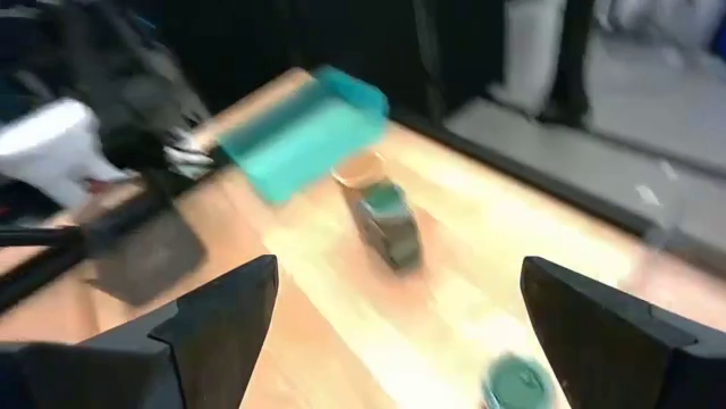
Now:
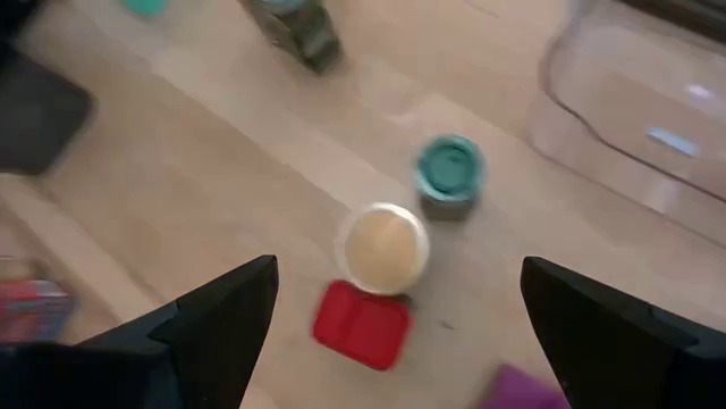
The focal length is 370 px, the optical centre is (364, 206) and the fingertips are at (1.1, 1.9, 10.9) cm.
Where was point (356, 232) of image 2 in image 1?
out of view
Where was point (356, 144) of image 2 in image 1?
[423, 344]
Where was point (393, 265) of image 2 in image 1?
out of view
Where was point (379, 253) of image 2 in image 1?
out of view
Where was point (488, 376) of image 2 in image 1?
out of view
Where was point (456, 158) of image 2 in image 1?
[528, 381]
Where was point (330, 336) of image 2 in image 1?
out of view
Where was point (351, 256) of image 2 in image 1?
out of view
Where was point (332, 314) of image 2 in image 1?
out of view
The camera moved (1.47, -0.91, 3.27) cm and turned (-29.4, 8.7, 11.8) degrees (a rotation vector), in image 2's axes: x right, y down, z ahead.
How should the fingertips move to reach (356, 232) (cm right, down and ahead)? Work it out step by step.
Same point in image 1: out of view, so can't triangulate
Depth by eye ≈ 23.6 cm
Right of the camera = (x − centre x) × depth ÷ focal length = (356 − 364) × 23.6 ÷ 370 = -0.5 cm
Down from the camera = (y − centre y) × depth ÷ focal length = (232 − 206) × 23.6 ÷ 370 = 1.7 cm
From the fingertips = (right, down, depth) − fingertips = (-0.5, 1.7, 23.6) − (1.1, 1.9, 10.9) = (-1.6, -0.2, 12.7) cm
Between the fingers? no
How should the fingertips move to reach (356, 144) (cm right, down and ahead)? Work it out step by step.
Same point in image 1: (423, 344)
Lens distortion: small
Without the rotation = (423, 344) rotated by (29.4, -8.7, -11.8) degrees = (370, 140)
Disparity in x = 370 − 356 = 14 px
Pixels from centre = 370 − 364 = 6 px
Depth = (focal length × move right − pixels from centre × move ahead) ÷ disparity = (370 × 1.47 − 6 × 3.27) ÷ 14 = (543.9 − 19.62) ÷ 14 = 524.28 ÷ 14 = 37.4 cm
Right of the camera = (x − centre x) × depth ÷ focal length = (356 − 364) × 37.4 ÷ 370 = -0.8 cm
Down from the camera = (y − centre y) × depth ÷ focal length = (144 − 206) × 37.4 ÷ 370 = -6.3 cm
From the fingertips = (right, down, depth) − fingertips = (-0.8, -6.3, 37.4) − (1.1, 1.9, 10.9) = (-1.9, -8.2, 26.5) cm
Between the fingers? no
